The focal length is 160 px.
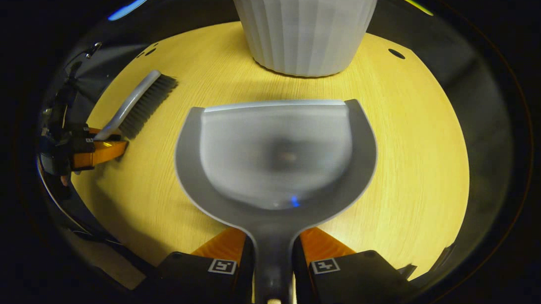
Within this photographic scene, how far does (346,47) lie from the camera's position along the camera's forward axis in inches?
5.42

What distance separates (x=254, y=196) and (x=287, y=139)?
0.250ft

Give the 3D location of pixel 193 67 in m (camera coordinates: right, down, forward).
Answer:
(-0.157, -0.195, 0.252)

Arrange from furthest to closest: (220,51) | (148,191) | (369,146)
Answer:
(220,51), (148,191), (369,146)

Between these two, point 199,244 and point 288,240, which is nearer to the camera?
point 288,240

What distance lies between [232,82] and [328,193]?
0.219 metres

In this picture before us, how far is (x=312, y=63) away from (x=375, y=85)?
11.7 cm

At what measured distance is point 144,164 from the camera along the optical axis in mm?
182

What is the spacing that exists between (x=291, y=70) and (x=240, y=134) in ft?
0.408

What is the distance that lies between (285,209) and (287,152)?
6.6 cm

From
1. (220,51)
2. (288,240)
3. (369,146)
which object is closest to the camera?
(288,240)

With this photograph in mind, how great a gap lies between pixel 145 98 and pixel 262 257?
0.281m

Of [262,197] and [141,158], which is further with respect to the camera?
[141,158]

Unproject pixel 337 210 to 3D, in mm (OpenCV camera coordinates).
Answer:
(53, 53, 110)

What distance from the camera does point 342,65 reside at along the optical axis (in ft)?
0.582

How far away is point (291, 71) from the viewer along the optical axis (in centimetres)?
19.3

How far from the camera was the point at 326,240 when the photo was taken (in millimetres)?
94

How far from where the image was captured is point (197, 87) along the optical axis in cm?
22.5

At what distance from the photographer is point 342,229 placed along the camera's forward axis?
0.432 feet

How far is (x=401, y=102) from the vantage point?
17.7cm

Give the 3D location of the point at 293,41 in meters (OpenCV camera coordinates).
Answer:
(0.026, -0.142, 0.138)

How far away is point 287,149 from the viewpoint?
0.167 metres

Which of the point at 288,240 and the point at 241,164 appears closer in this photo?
the point at 288,240
